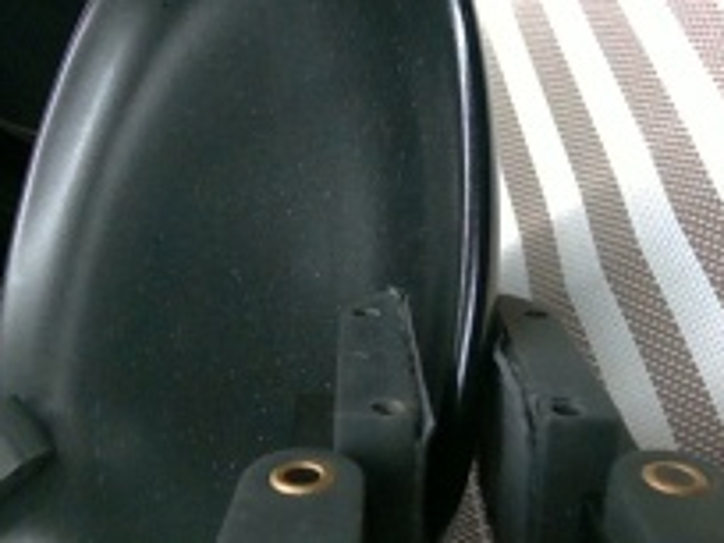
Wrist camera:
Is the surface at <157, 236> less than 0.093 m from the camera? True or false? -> False
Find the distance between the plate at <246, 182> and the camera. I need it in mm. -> 199 mm
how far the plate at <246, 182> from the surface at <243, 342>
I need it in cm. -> 4.2 cm
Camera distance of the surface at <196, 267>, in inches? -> 8.2 in
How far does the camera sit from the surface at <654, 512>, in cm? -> 6.3 cm
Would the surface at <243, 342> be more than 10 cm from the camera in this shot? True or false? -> True
